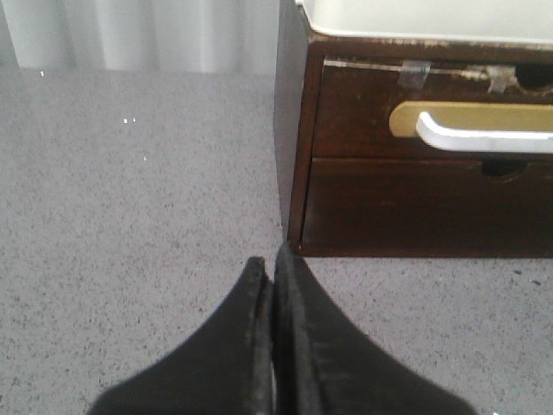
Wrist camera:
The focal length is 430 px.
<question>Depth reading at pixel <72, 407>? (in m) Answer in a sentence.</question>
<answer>The distance between the camera and pixel <72, 407> comes out to 0.305 m.</answer>
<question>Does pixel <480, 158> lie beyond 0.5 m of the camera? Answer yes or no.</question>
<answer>No</answer>
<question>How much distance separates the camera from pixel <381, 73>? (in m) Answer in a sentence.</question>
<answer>Measured from the camera, pixel <381, 73> is 0.303 m away.</answer>
